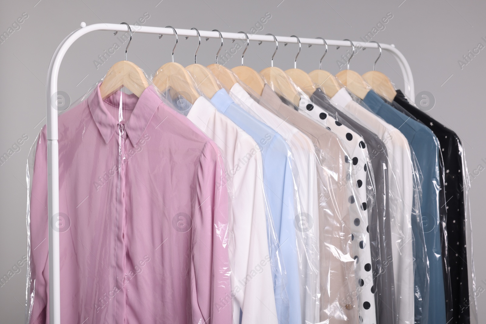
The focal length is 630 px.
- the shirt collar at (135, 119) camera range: 1.21 m.
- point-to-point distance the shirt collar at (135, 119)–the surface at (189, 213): 0.21 m.
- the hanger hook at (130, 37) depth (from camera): 1.23 m.
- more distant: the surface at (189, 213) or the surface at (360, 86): The surface at (360, 86).
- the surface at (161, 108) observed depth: 1.20 m.
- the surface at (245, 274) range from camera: 1.16 m.
